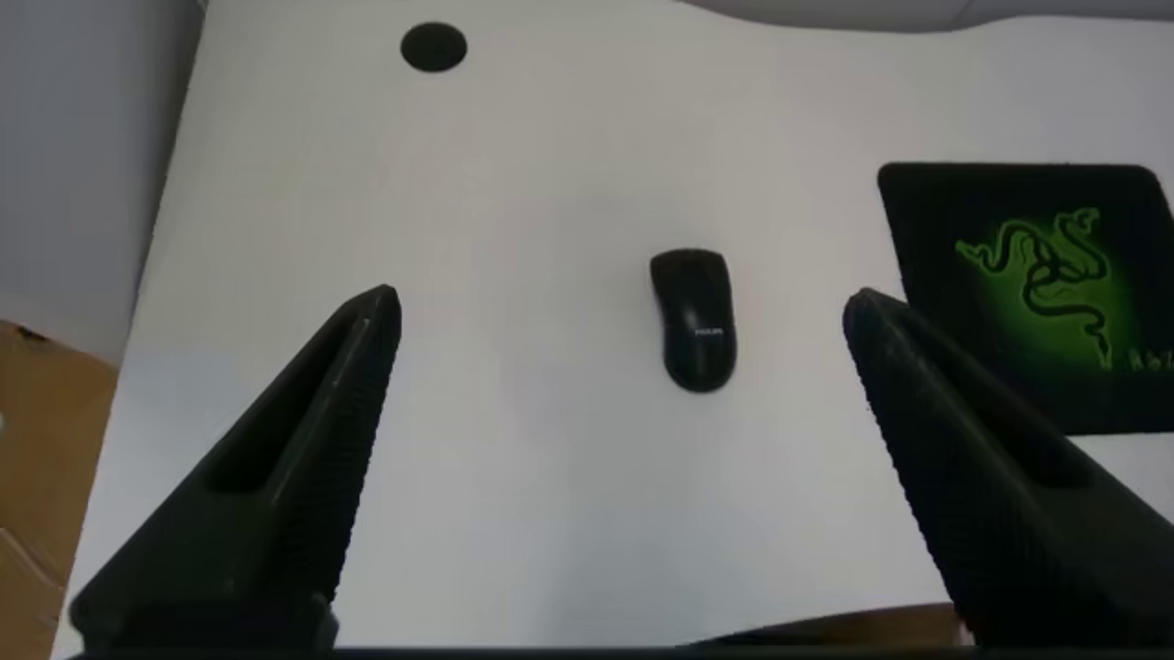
Question: Estimate the mouse's real width, not how big it looks in the image. In cm, please.
Answer: 5.0 centimeters

Question: what is distance of the mouse to the camera
In cm, please.
Answer: 42.7 centimeters

Question: How long does the mouse measure from end to end, in cm?
Answer: 11.0 centimeters

